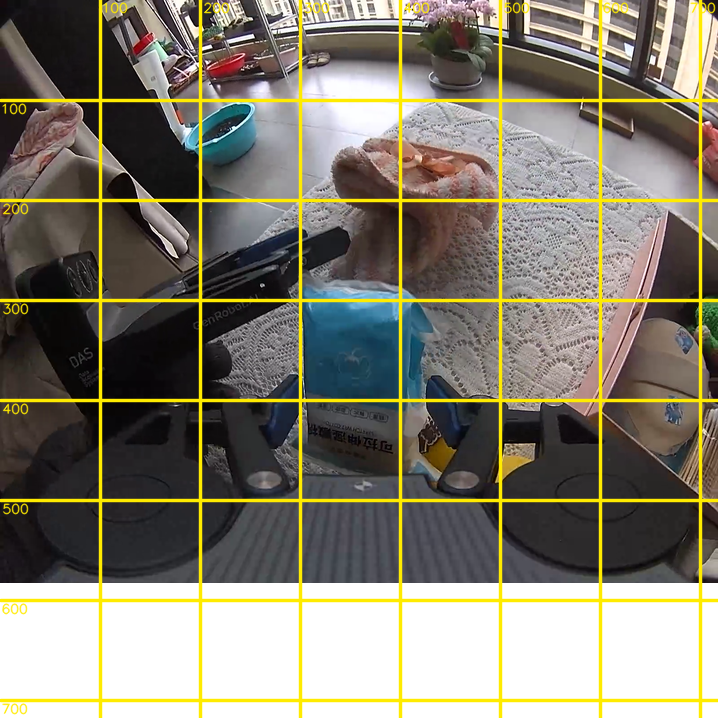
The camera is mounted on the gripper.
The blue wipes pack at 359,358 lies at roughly 11.9 centimetres from the camera.
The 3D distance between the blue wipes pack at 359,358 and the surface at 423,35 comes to 176.3 centimetres.
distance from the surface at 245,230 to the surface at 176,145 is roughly 51.3 centimetres
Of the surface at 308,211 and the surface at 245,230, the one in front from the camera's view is the surface at 308,211.
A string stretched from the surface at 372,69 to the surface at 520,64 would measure 85.2 centimetres.
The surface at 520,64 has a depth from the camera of 127.4 centimetres.
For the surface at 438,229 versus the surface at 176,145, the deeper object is the surface at 176,145.
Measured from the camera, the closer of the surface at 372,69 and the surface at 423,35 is the surface at 423,35.
